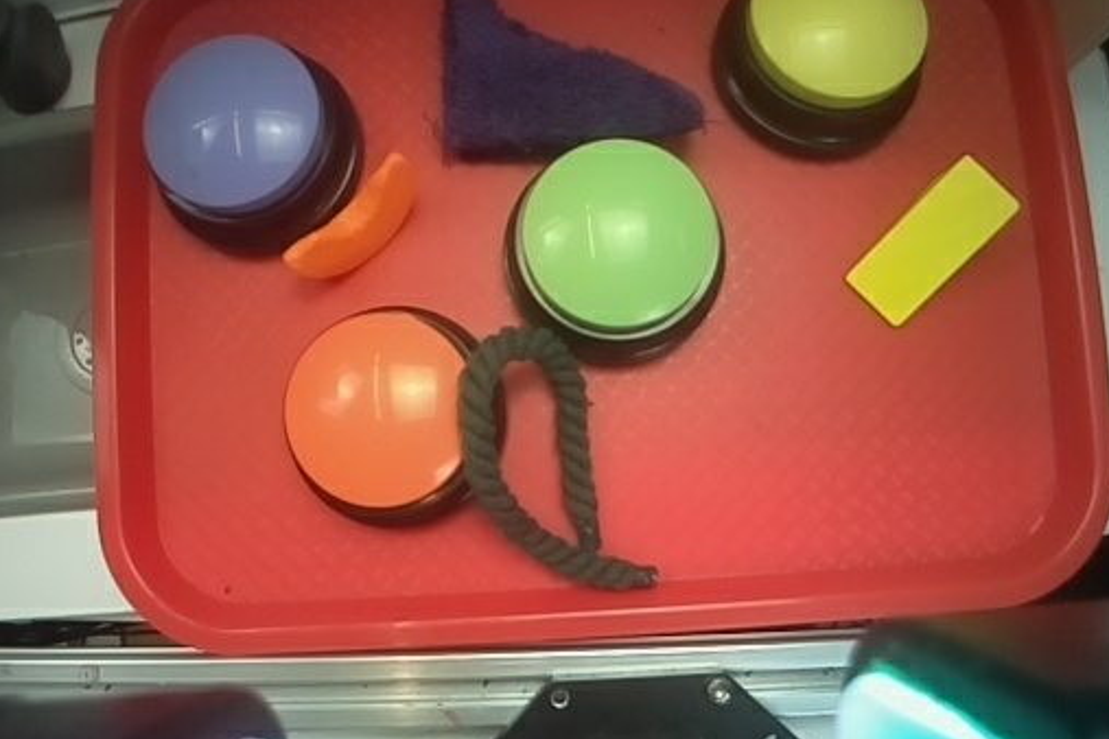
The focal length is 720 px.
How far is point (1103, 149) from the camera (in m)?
0.305
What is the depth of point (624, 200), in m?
0.257
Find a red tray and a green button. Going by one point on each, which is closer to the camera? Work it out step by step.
Red tray: pixel (878, 510), depth ≈ 29.0 cm
Green button: pixel (617, 239), depth ≈ 25.8 cm
Comparison: 25.8 < 29.0
Answer: green button
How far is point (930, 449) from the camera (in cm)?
29.1
